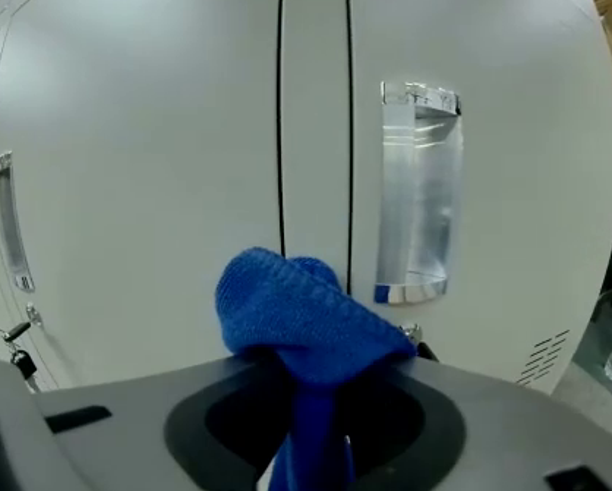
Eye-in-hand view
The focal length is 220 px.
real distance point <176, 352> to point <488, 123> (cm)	21.5
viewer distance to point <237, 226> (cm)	9.7
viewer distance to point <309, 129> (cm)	8.6
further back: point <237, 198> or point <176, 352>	point <176, 352>
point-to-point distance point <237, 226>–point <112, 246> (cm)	7.5
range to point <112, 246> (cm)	9.9
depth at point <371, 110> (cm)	8.3
